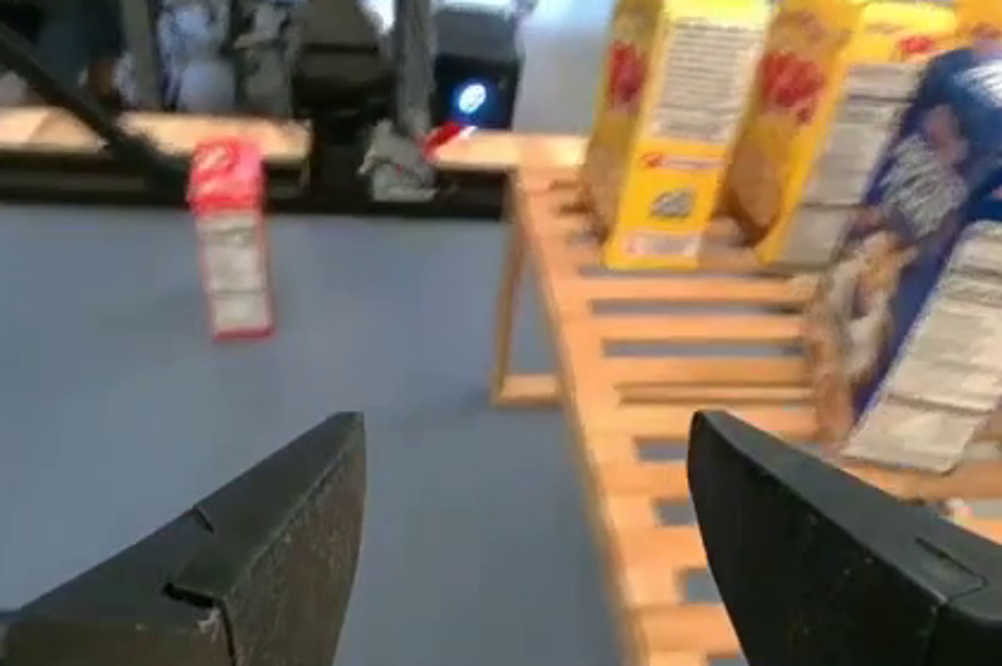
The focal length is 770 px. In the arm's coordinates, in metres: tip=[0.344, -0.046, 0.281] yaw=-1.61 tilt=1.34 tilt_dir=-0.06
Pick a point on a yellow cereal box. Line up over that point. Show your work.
Yellow cereal box: pixel (686, 24)
Going straight down, the gripper lands: below the picture
Gap right in the picture: about 0.069 m
Gap up in the picture: about 0.218 m
Picture right, in the arm's axes = (cos(yaw), sin(yaw)) = (cos(-1.61), sin(-1.61)) = (-0.039, -0.999)
Picture up, in the arm's axes = (-sin(yaw), cos(yaw)) = (0.999, -0.039)
Move = gap right * picture right + gap up * picture up = 0.069 * (-0.039, -0.999) + 0.218 * (0.999, -0.039) = (0.215, -0.077) m
Target = tip + move = (0.344, -0.046) + (0.215, -0.077) = (0.559, -0.123) m
Length of the move = sqrt(0.215^2 + (-0.077)^2) = 0.228 m
Lined up before moving (within 0.02 m)? 0.228 >= 0.02, so no
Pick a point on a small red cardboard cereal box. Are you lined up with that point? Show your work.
Small red cardboard cereal box: pixel (227, 181)
Going straight down, the gripper lands: below the picture
Gap right in the picture: about -0.152 m
Gap up in the picture: about 0.370 m
Picture right, in the arm's axes = (cos(yaw), sin(yaw)) = (cos(-1.61), sin(-1.61)) = (-0.039, -0.999)
Picture up, in the arm's axes = (-sin(yaw), cos(yaw)) = (0.999, -0.039)
Move = gap right * picture right + gap up * picture up = -0.152 * (-0.039, -0.999) + 0.370 * (0.999, -0.039) = (0.376, 0.137) m
Target = tip + move = (0.344, -0.046) + (0.376, 0.137) = (0.720, 0.091) m
Length of the move = sqrt(0.376^2 + 0.137^2) = 0.400 m
Lined up (within 0.02 m)? 0.400 >= 0.02, so no
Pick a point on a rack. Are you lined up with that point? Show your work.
Rack: pixel (634, 396)
Going straight down, the gripper lands: below the picture
Gap right in the picture: about 0.065 m
Gap up in the picture: about 0.155 m
Picture right, in the arm's axes = (cos(yaw), sin(yaw)) = (cos(-1.61), sin(-1.61)) = (-0.039, -0.999)
Picture up, in the arm's axes = (-sin(yaw), cos(yaw)) = (0.999, -0.039)
Move = gap right * picture right + gap up * picture up = 0.065 * (-0.039, -0.999) + 0.155 * (0.999, -0.039) = (0.152, -0.071) m
Target = tip + move = (0.344, -0.046) + (0.152, -0.071) = (0.496, -0.117) m
Length of the move = sqrt(0.152^2 + (-0.071)^2) = 0.168 m
Lined up (within 0.02 m)? 0.168 >= 0.02, so no
